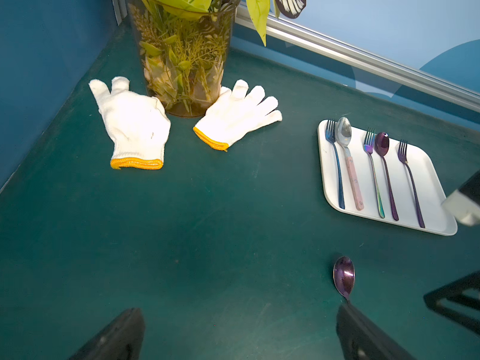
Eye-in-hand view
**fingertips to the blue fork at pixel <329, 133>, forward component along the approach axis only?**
Approximately 375 mm

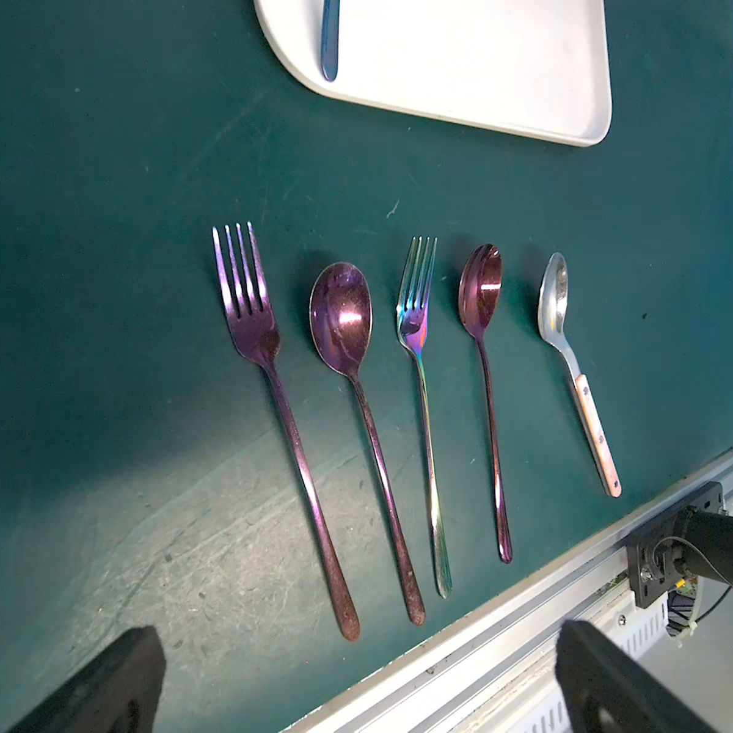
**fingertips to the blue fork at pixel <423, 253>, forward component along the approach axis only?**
Approximately 200 mm

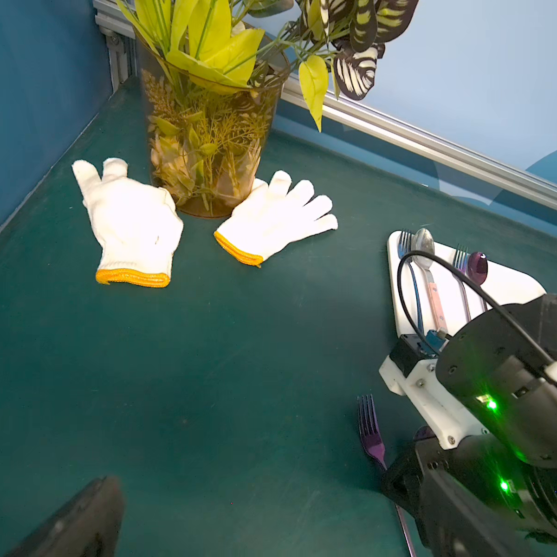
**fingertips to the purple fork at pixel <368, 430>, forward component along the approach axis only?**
Approximately 165 mm

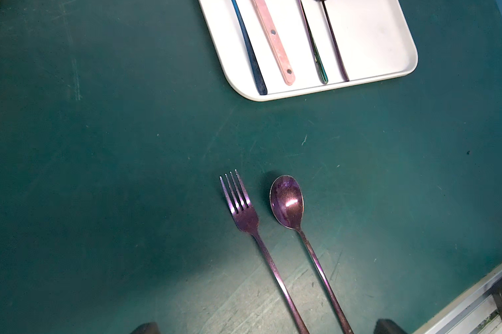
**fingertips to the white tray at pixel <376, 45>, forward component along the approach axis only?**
Approximately 313 mm

